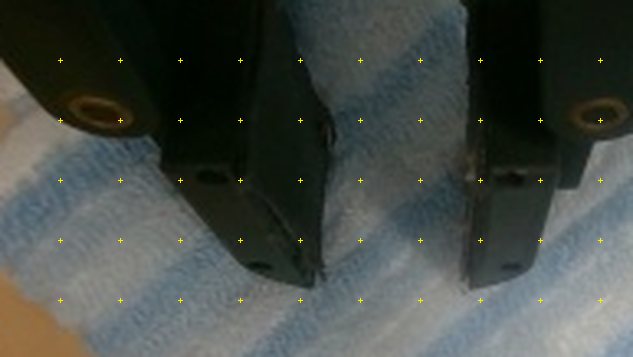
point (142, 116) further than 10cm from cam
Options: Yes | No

No

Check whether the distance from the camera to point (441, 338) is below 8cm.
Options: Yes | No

No

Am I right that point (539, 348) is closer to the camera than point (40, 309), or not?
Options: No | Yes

Yes

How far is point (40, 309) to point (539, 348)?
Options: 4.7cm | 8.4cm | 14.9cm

8.4cm

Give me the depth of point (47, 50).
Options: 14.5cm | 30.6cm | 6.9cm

6.9cm

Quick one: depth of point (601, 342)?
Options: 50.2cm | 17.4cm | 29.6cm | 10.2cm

10.2cm

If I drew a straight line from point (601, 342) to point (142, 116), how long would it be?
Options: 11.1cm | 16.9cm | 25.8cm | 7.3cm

7.3cm

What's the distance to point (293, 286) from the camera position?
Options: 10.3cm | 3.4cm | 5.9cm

10.3cm

